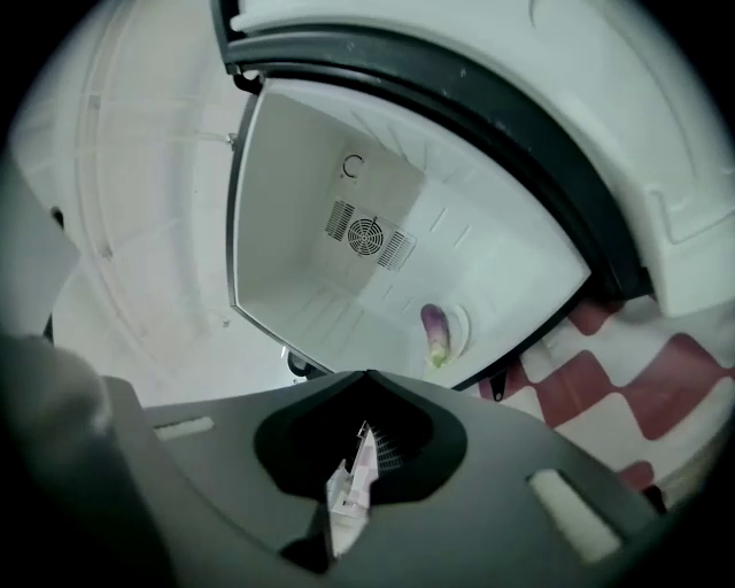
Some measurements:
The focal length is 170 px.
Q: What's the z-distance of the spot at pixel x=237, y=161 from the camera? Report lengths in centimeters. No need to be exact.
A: 16 cm, roughly.
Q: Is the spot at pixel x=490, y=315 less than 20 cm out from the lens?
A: no
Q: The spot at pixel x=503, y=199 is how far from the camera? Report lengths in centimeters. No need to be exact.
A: Around 16 cm.
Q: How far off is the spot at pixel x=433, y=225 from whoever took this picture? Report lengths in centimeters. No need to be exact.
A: 34 cm from the camera.
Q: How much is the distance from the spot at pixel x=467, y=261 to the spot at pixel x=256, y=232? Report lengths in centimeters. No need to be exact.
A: Just about 42 cm.
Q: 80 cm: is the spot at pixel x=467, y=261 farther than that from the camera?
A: no
